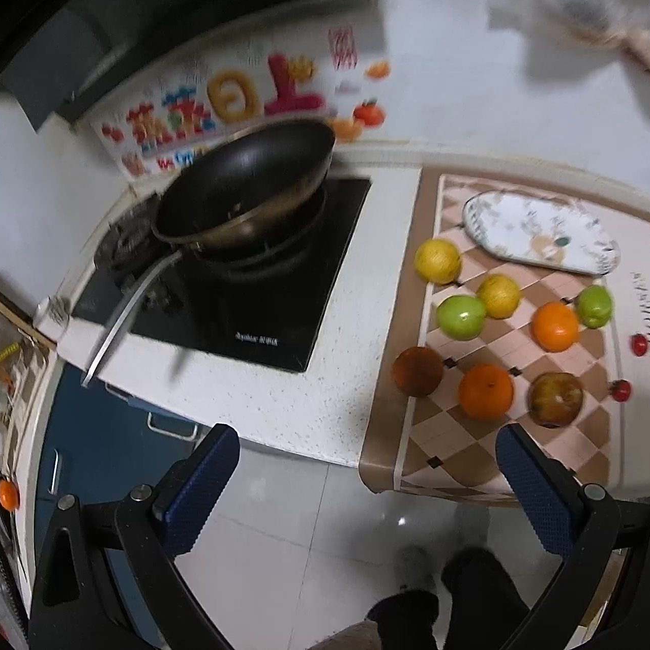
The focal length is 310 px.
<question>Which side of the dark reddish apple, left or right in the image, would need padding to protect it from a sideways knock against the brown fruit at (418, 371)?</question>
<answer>left</answer>
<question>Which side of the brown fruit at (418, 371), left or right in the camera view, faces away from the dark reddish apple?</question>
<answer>left</answer>
